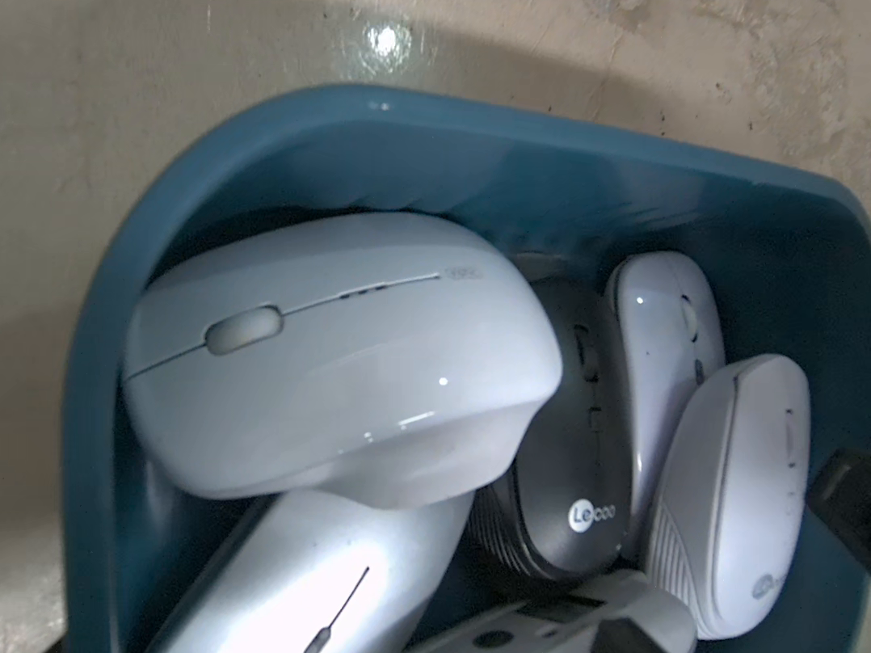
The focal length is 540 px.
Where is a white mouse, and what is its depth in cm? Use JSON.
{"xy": [735, 469], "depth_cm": 15.6}
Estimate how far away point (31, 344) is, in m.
0.123
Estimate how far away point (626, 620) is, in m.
0.090
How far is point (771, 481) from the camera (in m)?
0.164
